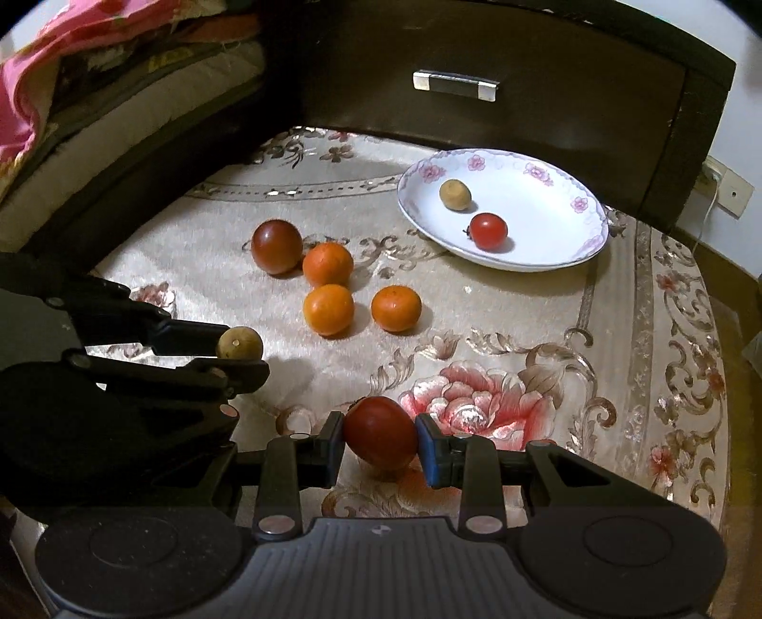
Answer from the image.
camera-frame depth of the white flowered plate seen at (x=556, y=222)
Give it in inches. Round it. 11 inches
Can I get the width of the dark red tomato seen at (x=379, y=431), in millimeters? 31 millimeters
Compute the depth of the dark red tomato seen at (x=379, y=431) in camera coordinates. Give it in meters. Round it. 0.13 meters
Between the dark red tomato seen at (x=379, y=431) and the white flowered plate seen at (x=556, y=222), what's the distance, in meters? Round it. 0.25 meters
